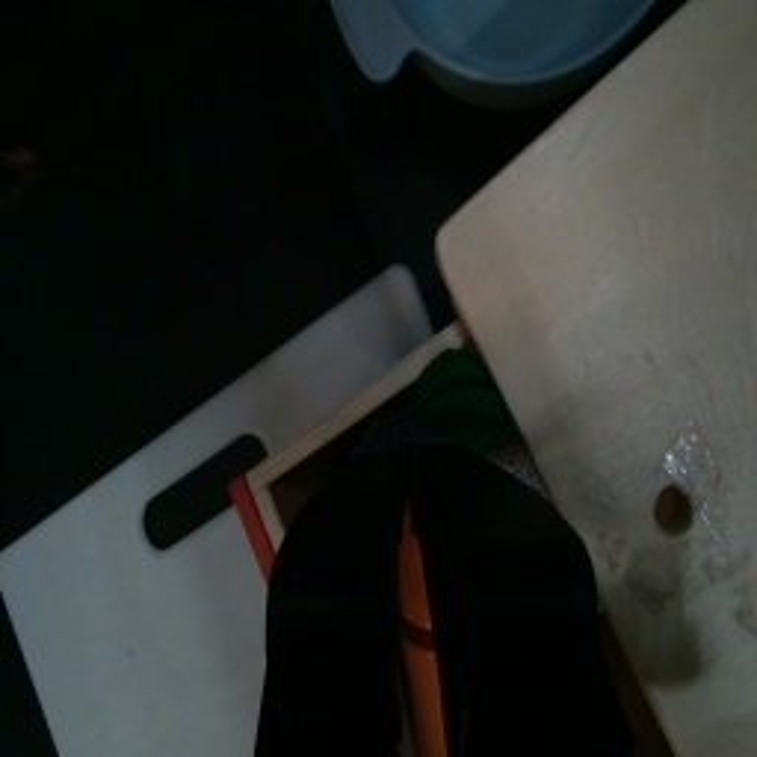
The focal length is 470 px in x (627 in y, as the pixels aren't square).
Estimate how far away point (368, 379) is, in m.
0.228
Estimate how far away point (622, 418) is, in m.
0.112
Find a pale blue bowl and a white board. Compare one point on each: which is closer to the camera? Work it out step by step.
Pale blue bowl: at (489, 36), depth ≈ 21.7 cm
White board: at (178, 607), depth ≈ 25.1 cm
Depths: 21.7 < 25.1
Closer to the camera: pale blue bowl
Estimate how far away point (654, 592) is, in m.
0.111
